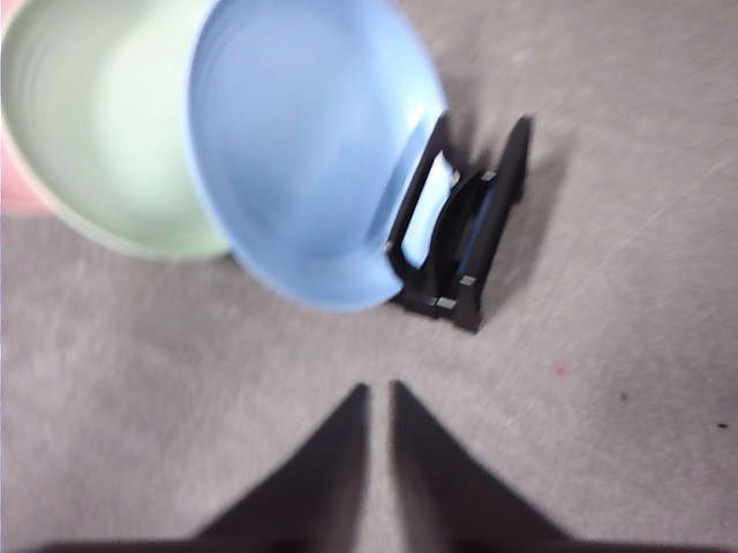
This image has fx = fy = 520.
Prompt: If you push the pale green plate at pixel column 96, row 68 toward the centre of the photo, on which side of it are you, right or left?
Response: Left.

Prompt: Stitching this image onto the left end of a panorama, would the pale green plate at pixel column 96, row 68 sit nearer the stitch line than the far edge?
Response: No.

